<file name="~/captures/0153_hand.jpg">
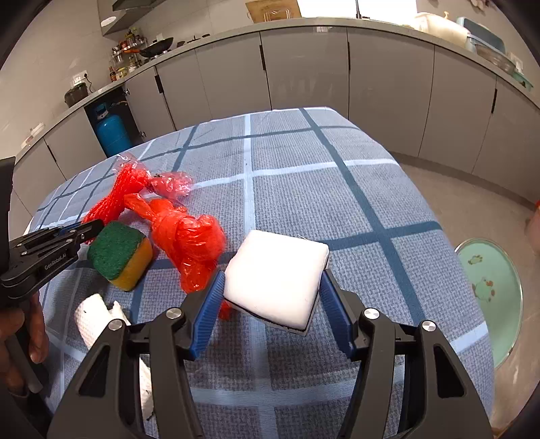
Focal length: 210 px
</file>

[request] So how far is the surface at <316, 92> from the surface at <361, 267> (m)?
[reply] The distance from the surface at <316, 92> to the surface at <361, 267> is 1.04 meters.
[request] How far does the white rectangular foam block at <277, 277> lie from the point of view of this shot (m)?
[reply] From where the picture was taken, the white rectangular foam block at <277, 277> is about 0.11 meters away.
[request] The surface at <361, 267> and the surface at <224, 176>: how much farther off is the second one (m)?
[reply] Seen from the camera, the surface at <224, 176> lies further off than the surface at <361, 267> by about 0.10 meters.
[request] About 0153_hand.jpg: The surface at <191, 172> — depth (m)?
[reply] As far as I can tell, the surface at <191, 172> is 0.25 meters from the camera.
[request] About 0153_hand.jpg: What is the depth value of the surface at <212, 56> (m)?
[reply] The surface at <212, 56> appears at a camera distance of 0.88 meters.
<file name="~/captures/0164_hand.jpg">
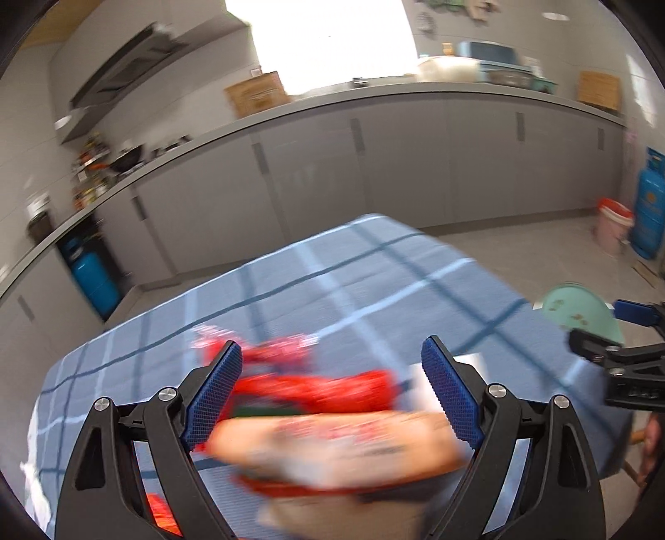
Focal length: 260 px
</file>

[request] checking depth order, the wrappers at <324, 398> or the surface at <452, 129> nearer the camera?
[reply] The wrappers at <324, 398> and the surface at <452, 129> differ in depth, and the closer of them is the wrappers at <324, 398>.
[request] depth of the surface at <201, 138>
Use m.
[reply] Seen from the camera, the surface at <201, 138> lies at a depth of 0.96 meters.
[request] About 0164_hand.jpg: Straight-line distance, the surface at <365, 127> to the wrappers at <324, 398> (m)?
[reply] The estimated distance from the wrappers at <324, 398> to the surface at <365, 127> is 1.05 meters.
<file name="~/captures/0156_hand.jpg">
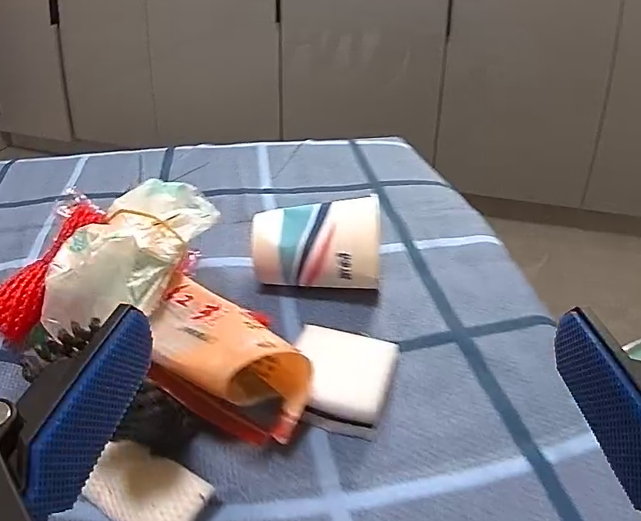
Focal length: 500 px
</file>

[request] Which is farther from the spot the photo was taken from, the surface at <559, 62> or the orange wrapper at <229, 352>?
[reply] Between the orange wrapper at <229, 352> and the surface at <559, 62>, the one that lies farther from the camera is the surface at <559, 62>.
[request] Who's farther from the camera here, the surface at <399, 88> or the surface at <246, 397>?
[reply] In terms of distance to the camera, between the surface at <399, 88> and the surface at <246, 397> the larger belongs to the surface at <399, 88>.
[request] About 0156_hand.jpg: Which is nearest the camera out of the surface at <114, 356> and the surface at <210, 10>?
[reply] The nearer to the camera, of the surface at <114, 356> and the surface at <210, 10>, is the surface at <114, 356>.
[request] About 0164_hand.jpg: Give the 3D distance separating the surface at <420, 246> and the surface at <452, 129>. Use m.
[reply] From the surface at <420, 246> to the surface at <452, 129> it is 0.90 meters.
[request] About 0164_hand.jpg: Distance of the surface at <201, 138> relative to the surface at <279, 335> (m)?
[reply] Going straight from the surface at <279, 335> to the surface at <201, 138> covers 1.10 meters.
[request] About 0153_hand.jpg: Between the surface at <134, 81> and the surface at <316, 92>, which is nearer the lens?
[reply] Of the surface at <316, 92> and the surface at <134, 81>, the lower depth value goes to the surface at <316, 92>.
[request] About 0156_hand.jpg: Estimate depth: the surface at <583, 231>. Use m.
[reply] The estimated depth of the surface at <583, 231> from the camera is 1.27 meters.
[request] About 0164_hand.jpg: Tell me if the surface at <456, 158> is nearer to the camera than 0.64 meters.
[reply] no
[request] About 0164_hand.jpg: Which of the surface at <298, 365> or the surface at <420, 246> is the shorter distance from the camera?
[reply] When the surface at <298, 365> and the surface at <420, 246> are compared by distance to the camera, the closer is the surface at <298, 365>.
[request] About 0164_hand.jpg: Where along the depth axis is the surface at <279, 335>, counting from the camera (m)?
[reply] As far as I can tell, the surface at <279, 335> is 0.29 meters from the camera.
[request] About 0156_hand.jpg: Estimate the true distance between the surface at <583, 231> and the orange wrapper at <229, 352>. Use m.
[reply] Measured point to point, the surface at <583, 231> and the orange wrapper at <229, 352> are 1.32 meters apart.
